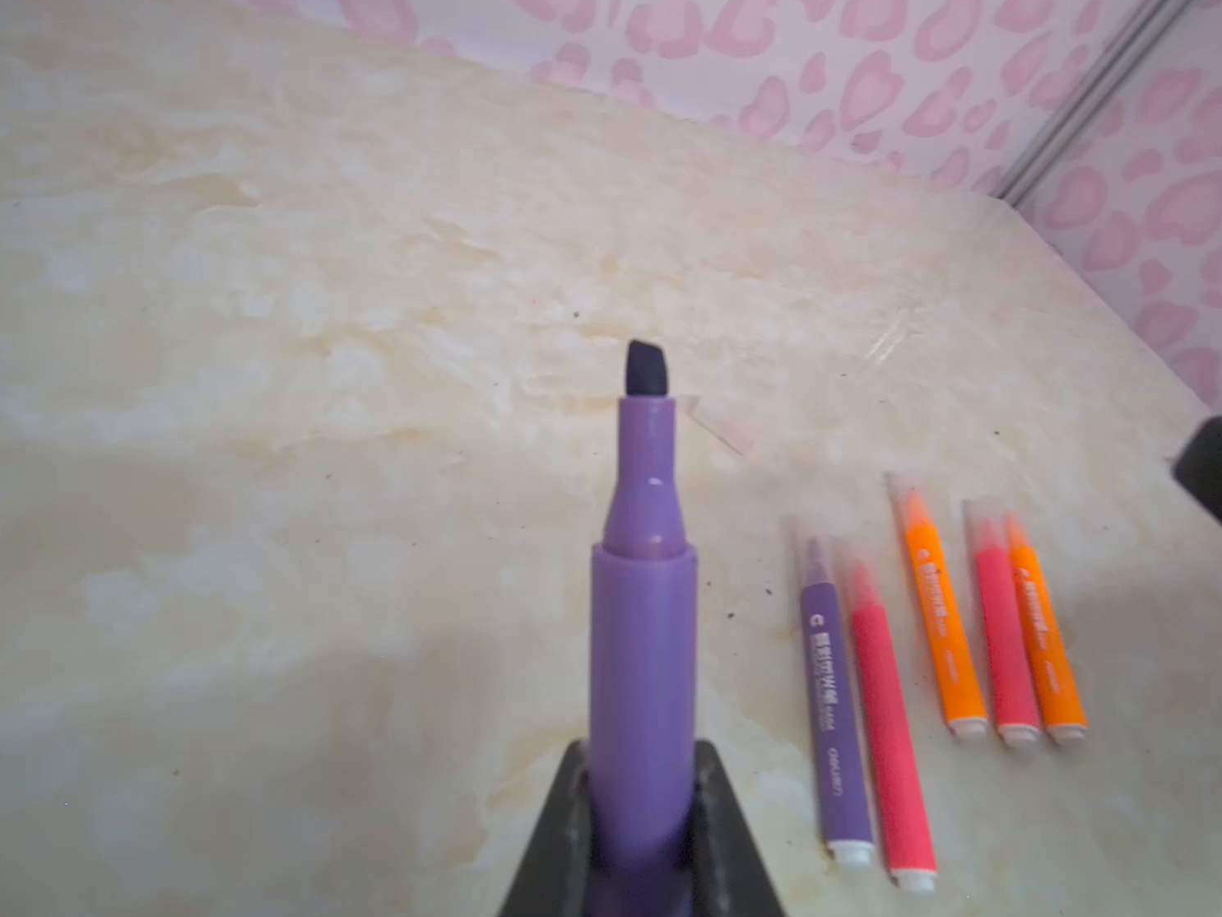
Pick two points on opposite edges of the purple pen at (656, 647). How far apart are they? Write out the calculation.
Physical span ≈ 1.3 cm
Edge pixels: (591, 646), (695, 648)
Span in the image = sqrt((695 - 591)^2 + (648 - 646)^2) = 104 px
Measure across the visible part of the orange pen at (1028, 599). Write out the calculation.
Physical span ≈ 11.4 cm
Edge pixels: (1004, 518), (1072, 742)
Span in the image = sqrt((1072 - 1004)^2 + (742 - 518)^2) = 234 px
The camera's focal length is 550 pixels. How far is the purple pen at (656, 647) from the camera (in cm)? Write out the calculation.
Depth = focal length * physical span / span in the image = 550 * 1.3 / 104 = 6.9 cm
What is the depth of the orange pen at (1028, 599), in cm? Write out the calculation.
Depth = focal length * physical span / span in the image = 550 * 11.4 / 234 = 26.8 cm
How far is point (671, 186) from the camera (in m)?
0.446
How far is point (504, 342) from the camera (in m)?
0.286
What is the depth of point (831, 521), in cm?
29.0
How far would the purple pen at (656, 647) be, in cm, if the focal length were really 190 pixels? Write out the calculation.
Depth = focal length * physical span / span in the image = 190 * 1.3 / 104 = 2.4 cm
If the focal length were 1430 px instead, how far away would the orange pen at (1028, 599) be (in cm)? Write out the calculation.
Depth = focal length * physical span / span in the image = 1430 * 11.4 / 234 = 69.7 cm
